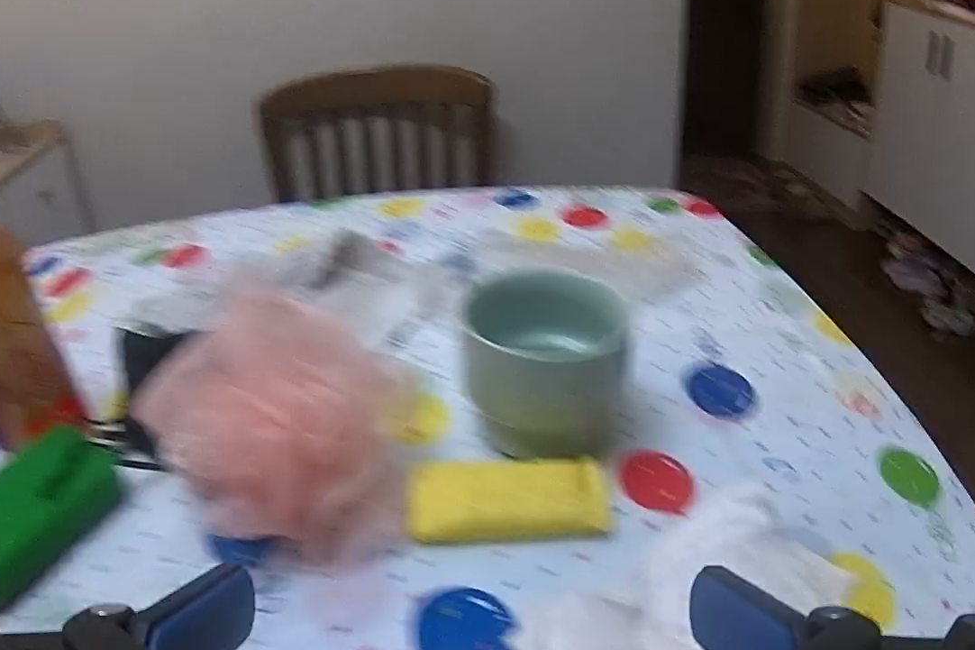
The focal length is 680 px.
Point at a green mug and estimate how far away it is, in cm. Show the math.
Position in the image: (533, 382)
Opposite edges: (463, 364), (627, 364)
Span in the image = 627 - 463 = 164 px
Physical span: about 7.8 cm
Distance from the camera = focal length * physical span / span in the image = 680 * 7.8 / 164 = 32.3 cm
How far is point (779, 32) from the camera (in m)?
2.441
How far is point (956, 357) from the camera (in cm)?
165.1
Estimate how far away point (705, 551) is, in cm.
27.7
